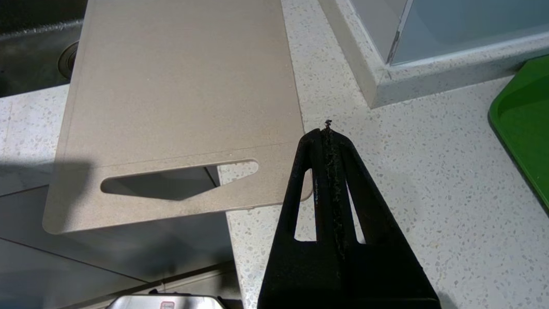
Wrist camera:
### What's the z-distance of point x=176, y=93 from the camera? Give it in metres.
Its depth is about 0.370 m.

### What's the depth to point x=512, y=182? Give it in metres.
0.301 m, roughly.

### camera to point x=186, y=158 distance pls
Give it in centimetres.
It's 33.4 cm away.

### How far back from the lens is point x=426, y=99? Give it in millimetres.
349 mm, roughly.

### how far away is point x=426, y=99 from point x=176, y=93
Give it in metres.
Looks like 0.271 m.

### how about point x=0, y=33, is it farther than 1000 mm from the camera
no

